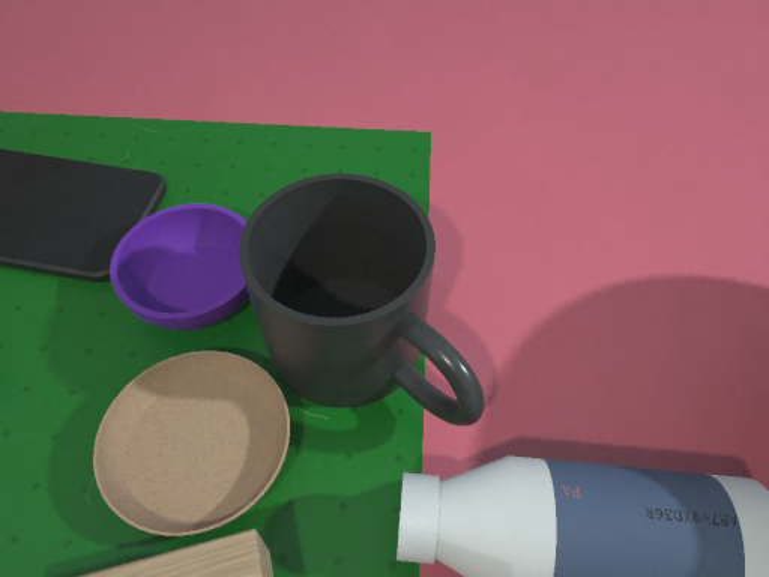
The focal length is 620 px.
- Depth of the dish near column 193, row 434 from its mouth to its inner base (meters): 0.013 metres
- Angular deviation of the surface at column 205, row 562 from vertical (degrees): 90°
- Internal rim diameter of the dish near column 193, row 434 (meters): 0.075 metres
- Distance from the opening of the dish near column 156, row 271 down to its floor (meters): 0.021 metres
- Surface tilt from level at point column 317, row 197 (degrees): 90°
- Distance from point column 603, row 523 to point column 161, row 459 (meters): 0.173 metres
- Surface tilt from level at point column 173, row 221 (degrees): 80°
